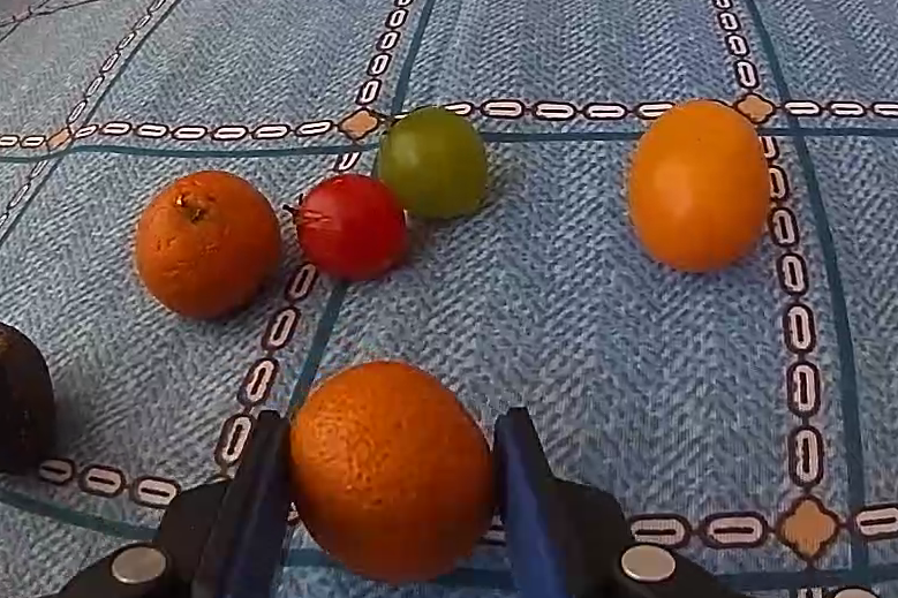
### In 'the orange near (390, 463) is ___ the camera than the red fruit near (352, 224)', which phrase, closer to or farther from, would make the sentence right?
closer to

### With y pointing up, when moving the mouse from the orange near (390, 463) to the green tomato near (435, 161), is the vertical offset negative or positive?
positive

